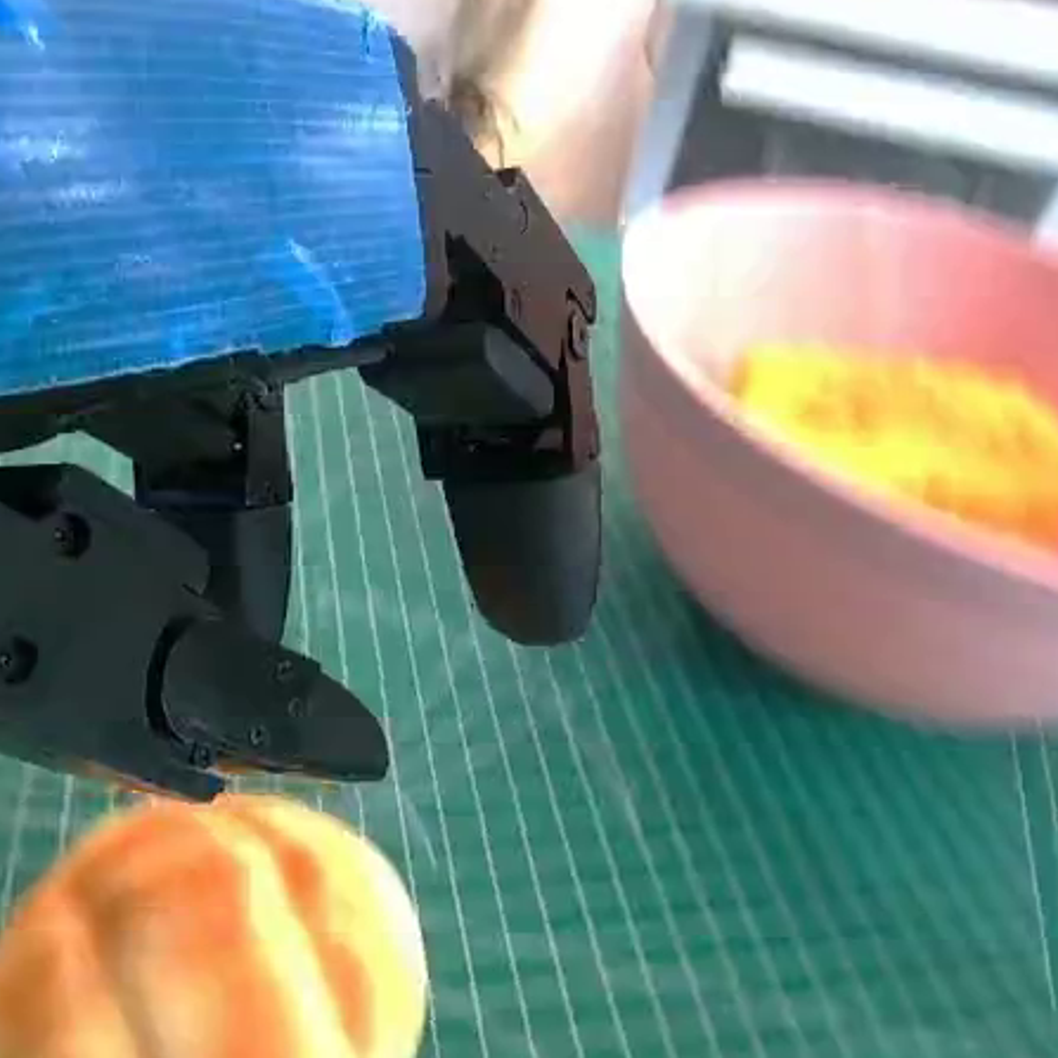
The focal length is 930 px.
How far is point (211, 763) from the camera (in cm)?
9.4
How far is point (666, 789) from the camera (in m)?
0.24
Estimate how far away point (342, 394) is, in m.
0.35
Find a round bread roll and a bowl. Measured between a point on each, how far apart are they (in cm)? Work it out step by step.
Round bread roll: pixel (237, 926), depth ≈ 14.9 cm
Bowl: pixel (917, 614), depth ≈ 19.6 cm
Gap across the image ≈ 14.1 cm
Depth gap = 19.6 - 14.9 = 4.7 cm
Distance = √(gap across the image² + depth gap²) = √(14.1² + 4.7²) = 14.9 cm
